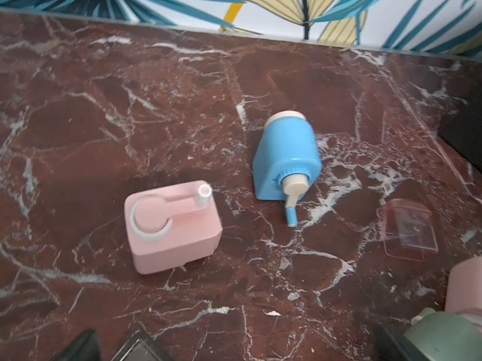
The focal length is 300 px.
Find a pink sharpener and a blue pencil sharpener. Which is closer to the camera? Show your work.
Pink sharpener: at (170, 215), depth ≈ 25.3 cm
Blue pencil sharpener: at (288, 164), depth ≈ 30.0 cm
Comparison: 25.3 < 30.0
Closer to the camera: pink sharpener
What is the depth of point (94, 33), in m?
0.45
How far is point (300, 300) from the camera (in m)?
0.31
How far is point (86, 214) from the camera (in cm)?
31.6
